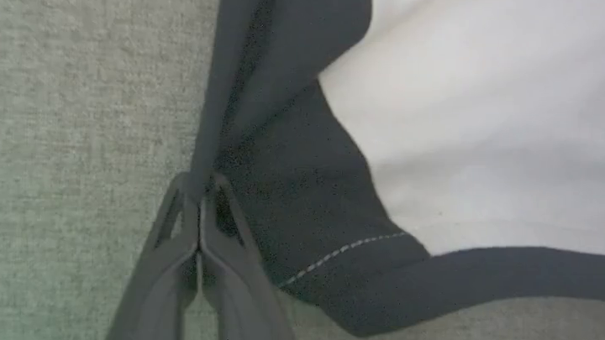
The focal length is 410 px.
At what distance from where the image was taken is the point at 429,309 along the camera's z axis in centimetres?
13.3

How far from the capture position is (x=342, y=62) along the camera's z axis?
118 mm

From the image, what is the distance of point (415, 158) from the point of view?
0.128m

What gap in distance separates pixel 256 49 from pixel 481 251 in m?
0.091

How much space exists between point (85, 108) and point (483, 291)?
0.412 feet

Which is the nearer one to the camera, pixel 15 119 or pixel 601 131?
pixel 15 119

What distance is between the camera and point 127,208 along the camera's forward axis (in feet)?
0.306

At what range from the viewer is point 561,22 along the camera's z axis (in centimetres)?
14.4

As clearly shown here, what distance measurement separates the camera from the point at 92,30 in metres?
0.091

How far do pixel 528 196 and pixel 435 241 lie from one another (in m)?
0.036

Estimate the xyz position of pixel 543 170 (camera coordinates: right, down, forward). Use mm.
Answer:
(73, 0, 145)

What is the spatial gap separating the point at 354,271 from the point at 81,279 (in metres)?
0.069

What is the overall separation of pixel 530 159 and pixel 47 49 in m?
0.142

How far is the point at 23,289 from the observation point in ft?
0.277

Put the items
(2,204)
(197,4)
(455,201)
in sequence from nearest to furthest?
(2,204), (197,4), (455,201)

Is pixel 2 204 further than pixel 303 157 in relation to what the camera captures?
No

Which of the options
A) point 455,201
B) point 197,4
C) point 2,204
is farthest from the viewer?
point 455,201

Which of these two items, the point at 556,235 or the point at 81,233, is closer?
the point at 81,233

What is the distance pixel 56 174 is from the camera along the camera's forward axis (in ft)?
0.285

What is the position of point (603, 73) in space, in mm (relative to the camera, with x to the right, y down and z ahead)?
(95, -31, 149)

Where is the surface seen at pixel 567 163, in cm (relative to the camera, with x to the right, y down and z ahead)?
(8.1, -0.3, 14.7)

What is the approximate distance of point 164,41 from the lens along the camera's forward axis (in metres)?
0.098

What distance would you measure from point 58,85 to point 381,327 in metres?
0.108
